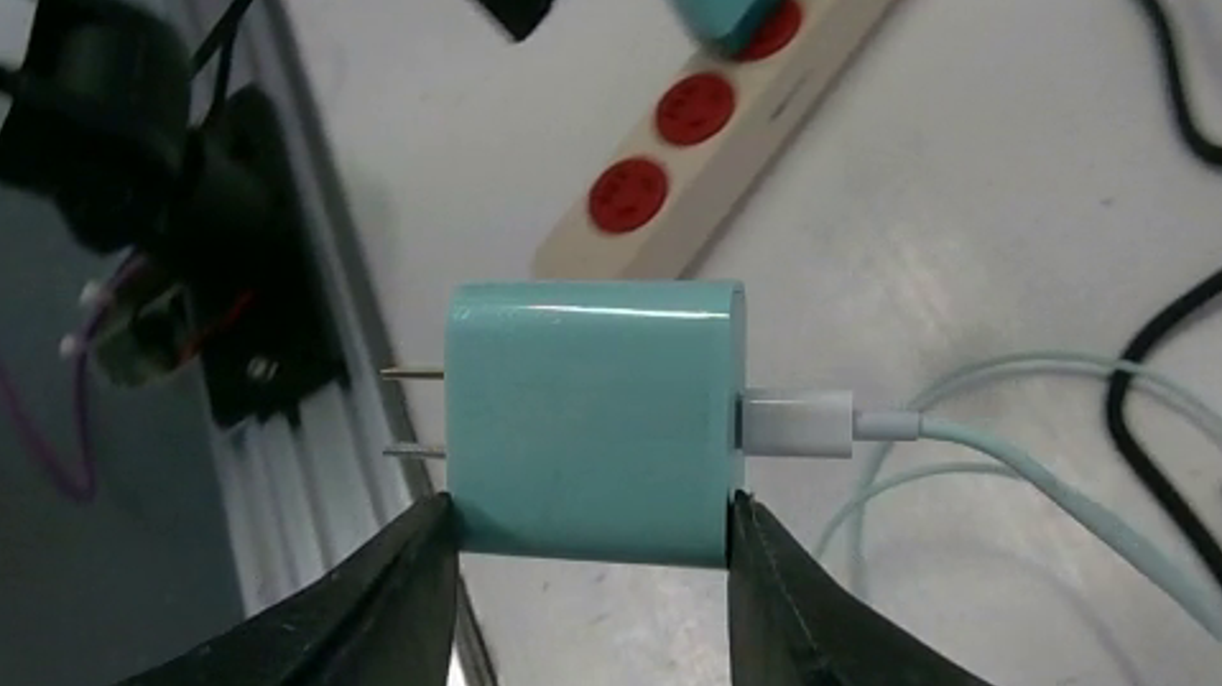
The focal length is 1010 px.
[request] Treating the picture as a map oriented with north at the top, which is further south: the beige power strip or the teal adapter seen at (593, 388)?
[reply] The teal adapter.
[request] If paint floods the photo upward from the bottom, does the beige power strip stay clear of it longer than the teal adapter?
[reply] Yes.
